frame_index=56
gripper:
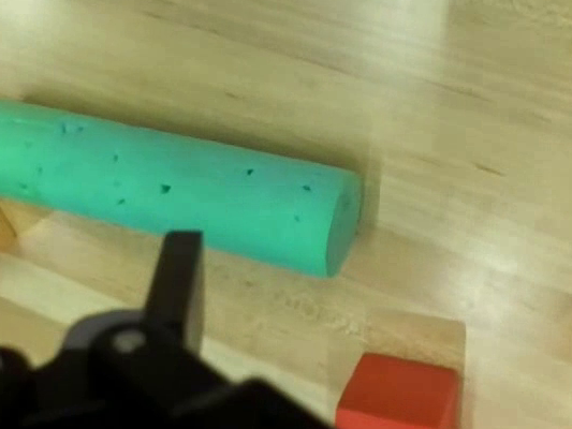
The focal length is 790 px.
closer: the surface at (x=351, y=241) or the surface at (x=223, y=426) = the surface at (x=223, y=426)
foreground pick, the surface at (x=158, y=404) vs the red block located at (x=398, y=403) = the surface at (x=158, y=404)
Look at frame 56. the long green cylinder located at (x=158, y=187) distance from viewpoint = 28cm
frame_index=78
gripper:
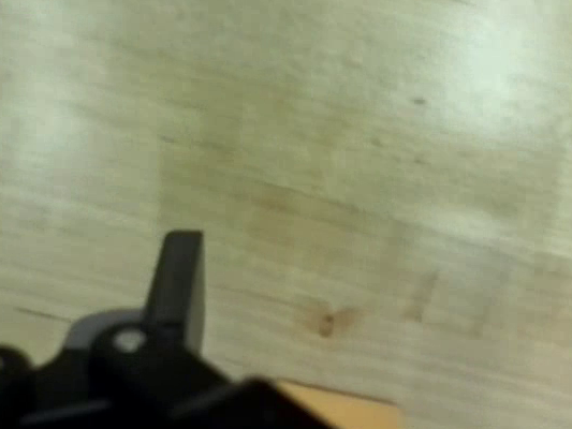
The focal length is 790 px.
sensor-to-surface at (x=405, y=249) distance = 20cm
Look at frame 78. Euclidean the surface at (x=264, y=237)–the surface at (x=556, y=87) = 8cm
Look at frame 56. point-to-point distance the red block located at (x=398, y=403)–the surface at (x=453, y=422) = 3cm
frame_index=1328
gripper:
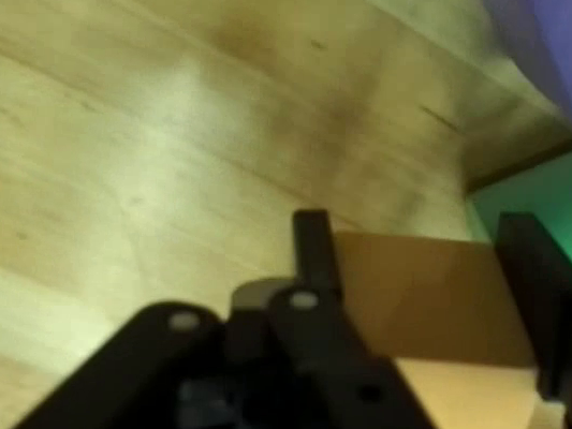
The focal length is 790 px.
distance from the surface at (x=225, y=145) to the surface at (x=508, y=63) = 7cm
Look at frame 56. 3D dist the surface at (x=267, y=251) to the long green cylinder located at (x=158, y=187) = 5cm
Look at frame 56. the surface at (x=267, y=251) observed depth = 27cm
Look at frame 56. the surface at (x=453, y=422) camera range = 30cm
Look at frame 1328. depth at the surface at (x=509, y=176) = 21cm
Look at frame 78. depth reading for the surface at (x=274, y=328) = 20cm
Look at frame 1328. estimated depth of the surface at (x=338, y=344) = 11cm
